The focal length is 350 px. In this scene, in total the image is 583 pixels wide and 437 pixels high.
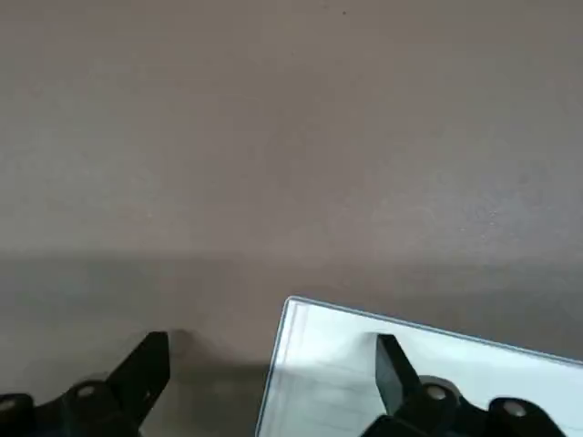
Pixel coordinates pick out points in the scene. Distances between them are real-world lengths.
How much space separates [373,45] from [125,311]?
163 mm

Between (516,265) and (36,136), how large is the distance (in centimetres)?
22.1

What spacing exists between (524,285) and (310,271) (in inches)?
3.70

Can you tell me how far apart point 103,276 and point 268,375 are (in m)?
0.084

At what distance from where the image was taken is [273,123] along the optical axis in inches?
6.23

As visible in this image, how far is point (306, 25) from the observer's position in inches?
6.37

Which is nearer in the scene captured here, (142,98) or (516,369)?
(516,369)

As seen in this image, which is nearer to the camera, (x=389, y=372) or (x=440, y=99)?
(x=389, y=372)

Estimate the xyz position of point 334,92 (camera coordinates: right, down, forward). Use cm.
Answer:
(1.9, -5.9, 15.9)

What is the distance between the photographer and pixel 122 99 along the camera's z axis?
6.26 inches

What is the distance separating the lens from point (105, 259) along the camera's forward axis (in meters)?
0.154

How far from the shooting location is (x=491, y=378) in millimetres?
139

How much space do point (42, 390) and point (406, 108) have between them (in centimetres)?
20.1

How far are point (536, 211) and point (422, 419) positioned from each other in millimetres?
118

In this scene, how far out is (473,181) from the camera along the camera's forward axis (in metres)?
0.157

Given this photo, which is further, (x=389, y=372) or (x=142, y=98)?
(x=142, y=98)

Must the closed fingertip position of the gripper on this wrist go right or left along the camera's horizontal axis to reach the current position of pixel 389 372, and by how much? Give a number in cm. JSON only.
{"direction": "right", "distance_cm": 4.1}

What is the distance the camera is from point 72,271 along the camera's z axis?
154mm

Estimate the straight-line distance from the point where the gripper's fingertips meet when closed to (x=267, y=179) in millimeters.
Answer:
70

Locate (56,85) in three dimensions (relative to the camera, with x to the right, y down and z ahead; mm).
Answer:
(-108, -63, 160)

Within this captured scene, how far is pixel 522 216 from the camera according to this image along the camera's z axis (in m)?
0.156

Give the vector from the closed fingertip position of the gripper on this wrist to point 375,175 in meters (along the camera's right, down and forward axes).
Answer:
(0.045, -0.072, 0.001)

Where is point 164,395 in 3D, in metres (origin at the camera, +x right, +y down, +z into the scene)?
(-0.055, 0.074, 0.150)

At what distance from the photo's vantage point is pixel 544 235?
0.155m

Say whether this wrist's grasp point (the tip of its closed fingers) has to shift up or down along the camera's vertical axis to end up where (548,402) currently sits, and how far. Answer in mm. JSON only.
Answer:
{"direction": "down", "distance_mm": 19}
